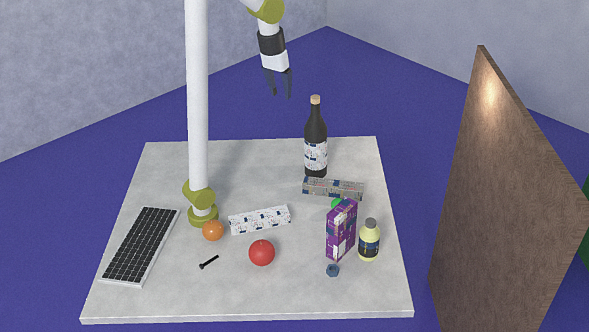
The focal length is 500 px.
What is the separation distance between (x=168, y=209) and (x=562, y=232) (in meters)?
1.100

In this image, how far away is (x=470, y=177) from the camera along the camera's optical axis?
69.31 inches

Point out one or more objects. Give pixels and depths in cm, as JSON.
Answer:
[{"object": "box", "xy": [332, 188], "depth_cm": 159.4}, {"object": "nut", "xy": [332, 273], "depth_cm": 136.1}, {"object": "bottle", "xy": [369, 240], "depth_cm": 135.5}]

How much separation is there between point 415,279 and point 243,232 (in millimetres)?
1227

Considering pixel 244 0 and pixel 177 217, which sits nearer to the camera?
pixel 244 0

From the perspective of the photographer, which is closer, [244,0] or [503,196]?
[244,0]

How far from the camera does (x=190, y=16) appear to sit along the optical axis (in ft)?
3.864

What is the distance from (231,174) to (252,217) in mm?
266

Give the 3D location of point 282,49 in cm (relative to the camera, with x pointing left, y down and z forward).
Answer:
(3.4, -32.4, 138.2)

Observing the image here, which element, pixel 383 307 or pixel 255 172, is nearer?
pixel 383 307

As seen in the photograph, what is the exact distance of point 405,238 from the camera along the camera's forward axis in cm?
262.7

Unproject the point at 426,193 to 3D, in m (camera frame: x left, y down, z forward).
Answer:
(-0.767, 0.162, 2.885)

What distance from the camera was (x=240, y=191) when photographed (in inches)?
65.17

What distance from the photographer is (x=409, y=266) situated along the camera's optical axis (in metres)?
2.481

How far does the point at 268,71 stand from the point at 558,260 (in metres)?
0.904

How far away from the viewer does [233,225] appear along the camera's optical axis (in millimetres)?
1480

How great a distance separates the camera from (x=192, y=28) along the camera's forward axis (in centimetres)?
119.3

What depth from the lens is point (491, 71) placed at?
5.055 feet
